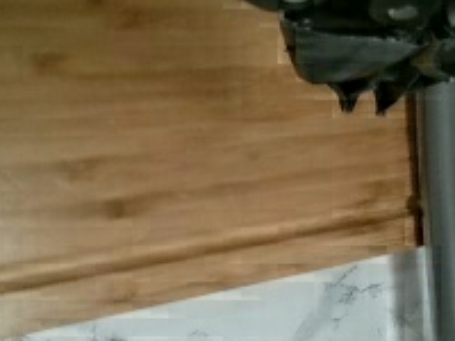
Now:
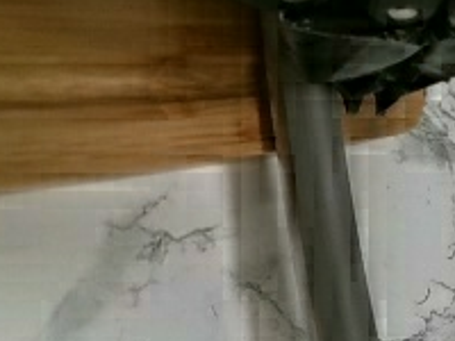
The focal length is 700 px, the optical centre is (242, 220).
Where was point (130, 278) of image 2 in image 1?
[335, 313]
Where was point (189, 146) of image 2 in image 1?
[374, 247]
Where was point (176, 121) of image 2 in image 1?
[368, 234]
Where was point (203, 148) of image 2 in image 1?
[382, 248]
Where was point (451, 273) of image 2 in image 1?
out of view
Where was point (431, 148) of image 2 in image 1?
out of view
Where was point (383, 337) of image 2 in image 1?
out of view
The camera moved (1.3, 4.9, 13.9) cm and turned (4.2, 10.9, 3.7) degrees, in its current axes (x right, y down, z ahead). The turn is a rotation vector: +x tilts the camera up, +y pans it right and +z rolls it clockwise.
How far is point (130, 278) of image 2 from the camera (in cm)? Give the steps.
Same point in image 1: (335, 313)
Lens distortion: small
Corrected for the turn = (335, 313) rotated by (-4.2, -10.9, -3.7) degrees = (209, 363)
Disparity in y = 363 - 278 = 85 px
Pixels from centre = 363 - 220 = 143 px
Depth = (focal length · move down - pixels from centre · move ahead) / disparity = (700 · 4.9 - 143 · 13.9) / 85 = (3430 - 1987.7) / 85 = 1442.3 / 85 = 17.0 cm
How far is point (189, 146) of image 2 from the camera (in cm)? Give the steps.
Same point in image 1: (374, 247)
Lens distortion: small
Corrected for the turn = (374, 247) rotated by (-4.2, -10.9, -3.7) degrees = (243, 294)
Disparity in y = 294 - 146 = 148 px
Pixels from centre = 294 - 220 = 74 px
Depth = (focal length · move down - pixels from centre · move ahead) / disparity = (700 · 4.9 - 74 · 13.9) / 148 = (3430 - 1028.6) / 148 = 2401.4 / 148 = 16.2 cm
